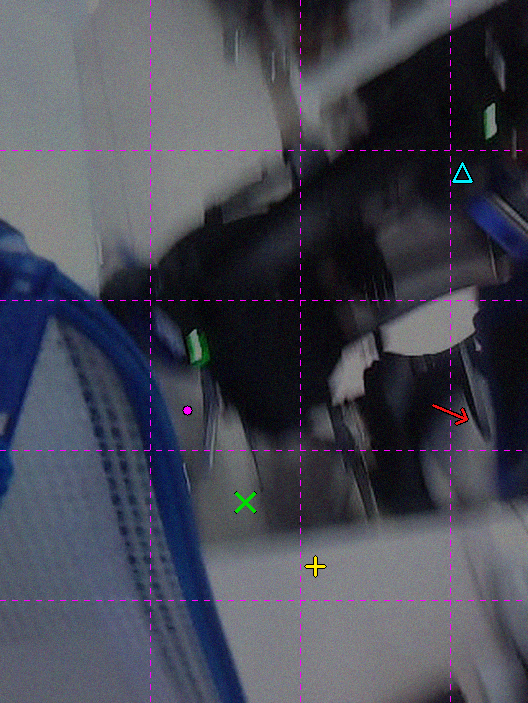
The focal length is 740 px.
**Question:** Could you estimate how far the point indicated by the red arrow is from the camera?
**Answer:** around 6.7 feet

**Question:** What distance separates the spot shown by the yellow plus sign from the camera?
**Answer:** around 2.7 feet

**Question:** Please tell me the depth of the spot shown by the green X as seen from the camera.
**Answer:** around 7.0 feet

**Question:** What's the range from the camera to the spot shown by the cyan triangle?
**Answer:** around 1.8 feet

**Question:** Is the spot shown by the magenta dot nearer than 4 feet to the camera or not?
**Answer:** no

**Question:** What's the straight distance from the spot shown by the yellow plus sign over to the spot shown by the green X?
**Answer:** around 4.4 feet

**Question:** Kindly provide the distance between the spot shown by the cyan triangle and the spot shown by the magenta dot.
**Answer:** around 5.2 feet

